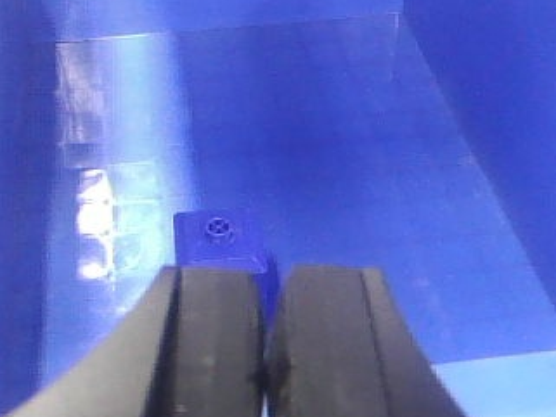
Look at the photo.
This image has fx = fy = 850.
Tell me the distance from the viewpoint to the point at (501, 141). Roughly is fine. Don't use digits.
Five hundred forty-two millimetres
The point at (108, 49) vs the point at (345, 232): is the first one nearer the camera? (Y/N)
N
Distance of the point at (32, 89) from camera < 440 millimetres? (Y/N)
N
